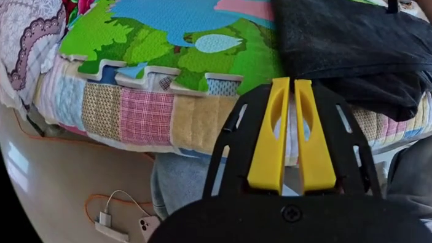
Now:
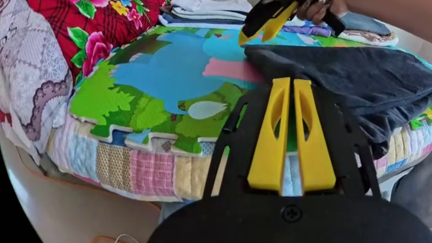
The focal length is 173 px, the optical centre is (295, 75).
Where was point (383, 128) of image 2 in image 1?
[415, 88]
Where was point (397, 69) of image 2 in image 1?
[423, 35]
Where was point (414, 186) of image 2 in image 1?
[419, 160]
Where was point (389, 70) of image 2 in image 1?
[415, 35]
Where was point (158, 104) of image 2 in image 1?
[159, 36]
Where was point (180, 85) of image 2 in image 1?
[187, 18]
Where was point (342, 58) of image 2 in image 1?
[369, 12]
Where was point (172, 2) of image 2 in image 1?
out of view
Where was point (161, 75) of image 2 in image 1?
[167, 8]
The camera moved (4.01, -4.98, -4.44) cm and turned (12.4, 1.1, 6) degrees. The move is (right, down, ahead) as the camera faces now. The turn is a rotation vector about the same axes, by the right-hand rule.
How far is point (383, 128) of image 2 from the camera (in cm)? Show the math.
Same point in image 1: (415, 88)
Lens distortion: too large to triangulate
Depth by eye ~ 32.9 cm
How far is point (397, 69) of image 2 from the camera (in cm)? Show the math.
Same point in image 1: (423, 35)
Lens distortion: too large to triangulate
Depth by eye ~ 58.2 cm
